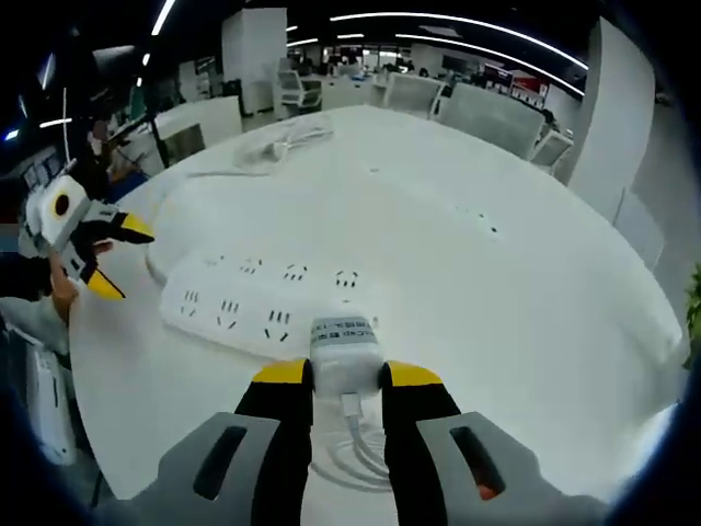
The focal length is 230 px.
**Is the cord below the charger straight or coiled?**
Loosely coiled

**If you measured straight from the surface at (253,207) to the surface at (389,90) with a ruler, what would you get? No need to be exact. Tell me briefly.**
155 cm

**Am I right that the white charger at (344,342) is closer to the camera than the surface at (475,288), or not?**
Yes.

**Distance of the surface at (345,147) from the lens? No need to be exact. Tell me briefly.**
Somewhere near 46 cm.

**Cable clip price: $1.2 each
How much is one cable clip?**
$1.2

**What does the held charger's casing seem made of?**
Plastic

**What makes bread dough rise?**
Yeast

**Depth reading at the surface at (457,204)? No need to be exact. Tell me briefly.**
33 cm.

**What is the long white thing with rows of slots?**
It is a power strip.

